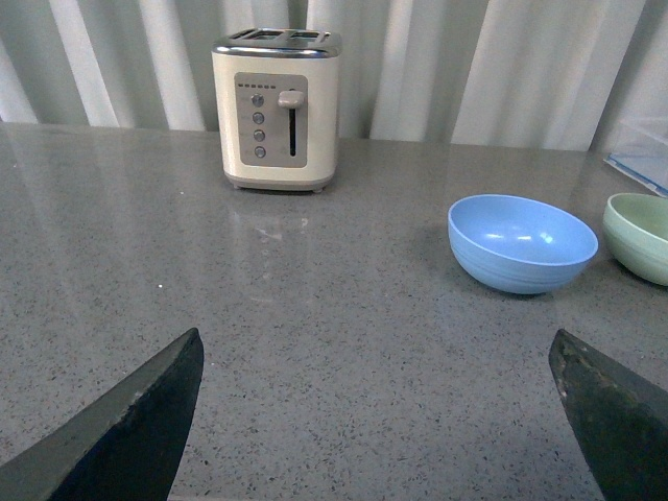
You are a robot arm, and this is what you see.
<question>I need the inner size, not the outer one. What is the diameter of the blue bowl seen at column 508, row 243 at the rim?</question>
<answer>125 millimeters</answer>
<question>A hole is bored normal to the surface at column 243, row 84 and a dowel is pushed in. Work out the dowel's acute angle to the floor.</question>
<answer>0 deg</answer>
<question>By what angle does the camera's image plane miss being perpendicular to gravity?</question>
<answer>59 deg</answer>
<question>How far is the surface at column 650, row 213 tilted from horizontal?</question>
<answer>68 deg</answer>
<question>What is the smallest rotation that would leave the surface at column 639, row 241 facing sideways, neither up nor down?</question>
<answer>4 deg</answer>
